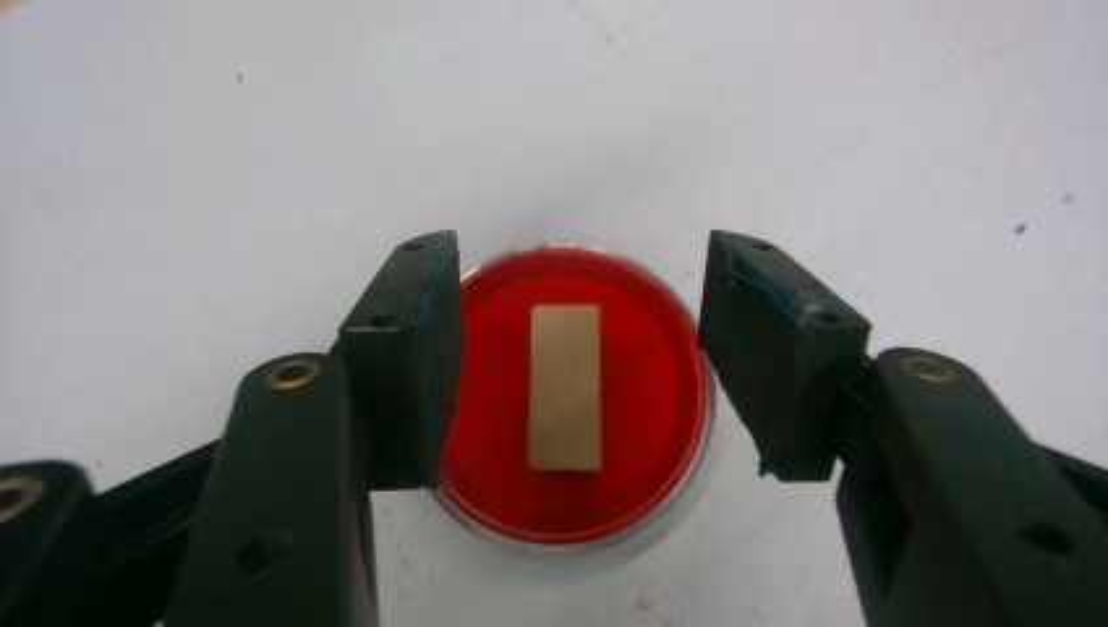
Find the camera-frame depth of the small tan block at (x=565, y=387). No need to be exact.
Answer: Estimated at 5 inches.
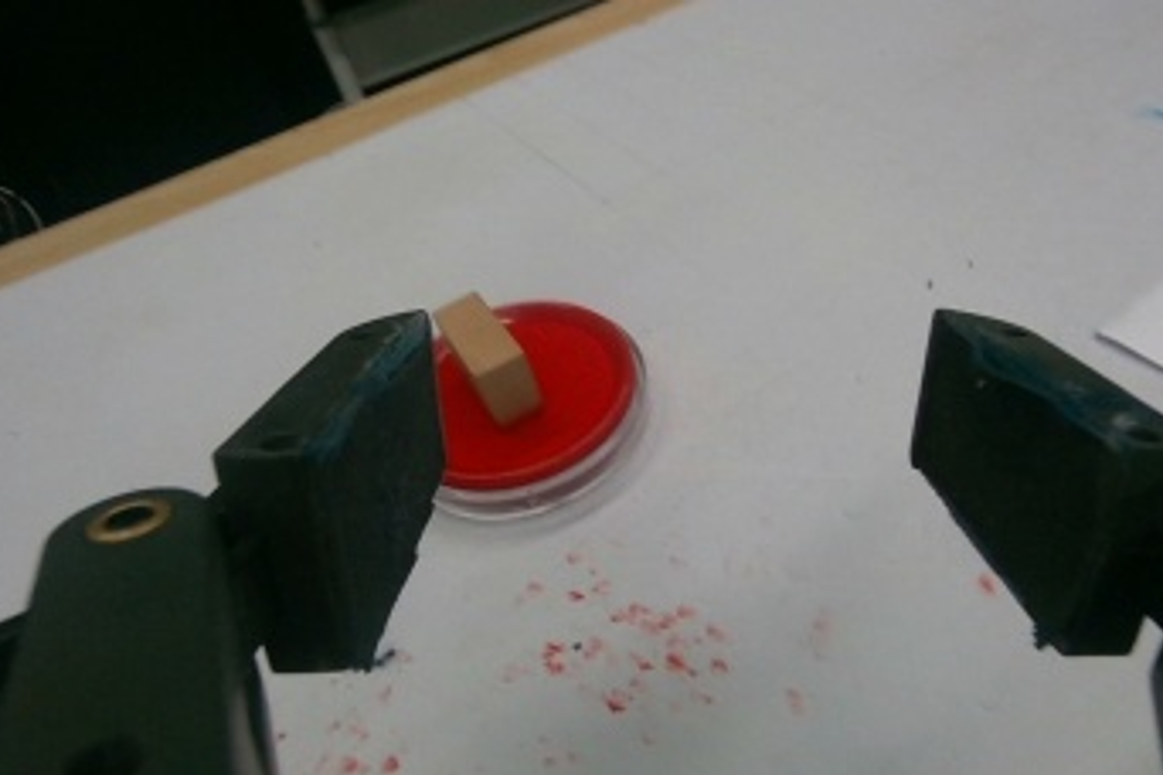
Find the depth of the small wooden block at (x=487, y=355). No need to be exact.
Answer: Estimated at 8 inches.
